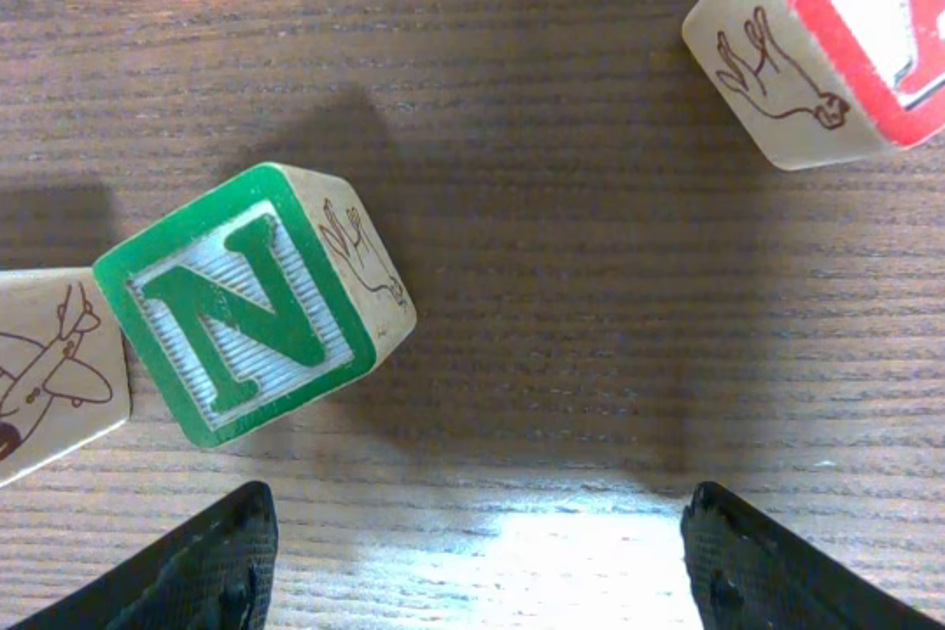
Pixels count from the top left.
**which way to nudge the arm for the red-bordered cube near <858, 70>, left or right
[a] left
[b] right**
b

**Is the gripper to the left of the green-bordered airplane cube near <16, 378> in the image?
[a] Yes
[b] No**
b

